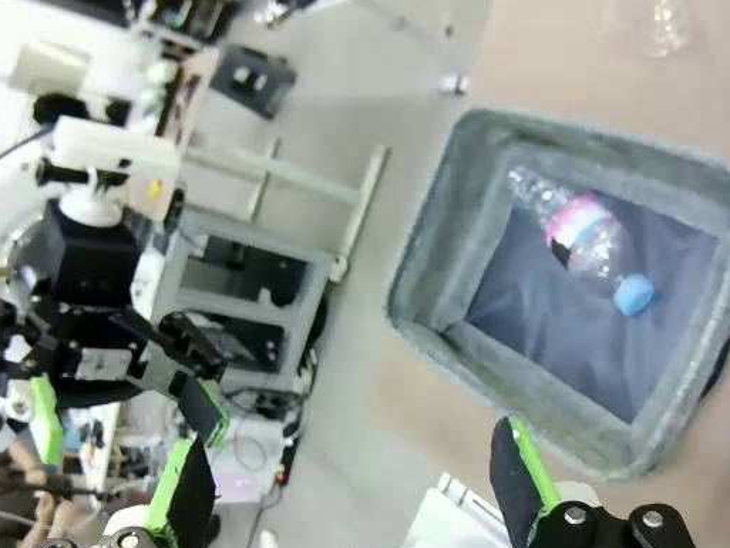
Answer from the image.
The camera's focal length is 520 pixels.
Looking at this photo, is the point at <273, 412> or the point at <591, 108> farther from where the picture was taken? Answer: the point at <273, 412>
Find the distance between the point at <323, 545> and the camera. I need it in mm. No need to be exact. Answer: 1945 mm
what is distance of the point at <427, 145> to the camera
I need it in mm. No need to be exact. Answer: 1972 mm
